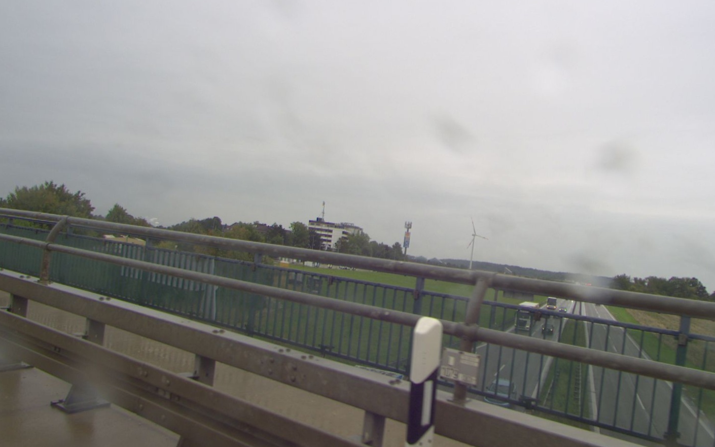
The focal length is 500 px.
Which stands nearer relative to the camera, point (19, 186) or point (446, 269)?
point (446, 269)

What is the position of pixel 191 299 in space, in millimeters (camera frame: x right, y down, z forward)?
(-2342, 1047, 7305)

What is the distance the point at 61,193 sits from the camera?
68.1 m

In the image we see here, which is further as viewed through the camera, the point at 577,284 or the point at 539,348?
the point at 539,348

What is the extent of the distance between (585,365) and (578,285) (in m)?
2.51

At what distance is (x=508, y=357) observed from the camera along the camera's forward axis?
4515 millimetres

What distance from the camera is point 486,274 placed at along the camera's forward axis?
2.30 m

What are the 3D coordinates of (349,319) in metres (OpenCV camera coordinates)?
(-0.09, 1.06, 5.65)

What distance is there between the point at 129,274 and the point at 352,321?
4.56 meters

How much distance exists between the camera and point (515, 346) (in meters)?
4.50

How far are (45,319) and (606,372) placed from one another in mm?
6814

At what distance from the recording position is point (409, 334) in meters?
5.21

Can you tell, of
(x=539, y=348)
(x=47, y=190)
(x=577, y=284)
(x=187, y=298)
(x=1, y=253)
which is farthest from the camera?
(x=47, y=190)

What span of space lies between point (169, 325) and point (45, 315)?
5.27 ft

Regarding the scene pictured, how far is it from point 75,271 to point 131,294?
1.86m

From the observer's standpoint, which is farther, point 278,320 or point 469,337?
point 278,320

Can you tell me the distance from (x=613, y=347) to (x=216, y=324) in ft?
16.6

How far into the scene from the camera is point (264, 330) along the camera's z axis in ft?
21.1

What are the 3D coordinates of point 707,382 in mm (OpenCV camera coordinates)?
(2728, 1186, 3599)

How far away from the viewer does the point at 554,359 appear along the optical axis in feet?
14.0

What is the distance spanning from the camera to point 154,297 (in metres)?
7.88

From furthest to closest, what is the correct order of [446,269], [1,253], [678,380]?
[1,253], [678,380], [446,269]

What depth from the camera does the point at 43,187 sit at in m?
67.1
